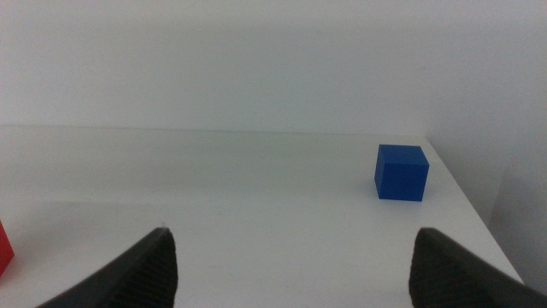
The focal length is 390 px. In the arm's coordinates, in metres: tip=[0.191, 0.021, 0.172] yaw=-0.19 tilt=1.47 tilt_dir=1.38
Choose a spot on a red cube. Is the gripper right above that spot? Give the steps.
Red cube: at (4, 248)
Spot straight below the gripper: below the picture
Gap right in the picture ≈ -0.249 m
Gap up in the picture ≈ 0.187 m
Picture right, in the arm's axes = (cos(yaw), sin(yaw)) = (cos(-0.19), sin(-0.19)) = (0.982, -0.189)
Picture up, in the arm's axes = (-sin(yaw), cos(yaw)) = (0.189, 0.982)
Move = gap right × picture right + gap up × picture up = -0.249 × (0.982, -0.189) + 0.187 × (0.189, 0.982) = (-0.209, 0.231) m
Target = tip + move = (0.191, 0.021) + (-0.209, 0.231) = (-0.018, 0.252) m
Distance to move = √((-0.209)² + 0.231²) = 0.312 m
Lined up (within 0.02 m)? 0.312 ≥ 0.02, so no
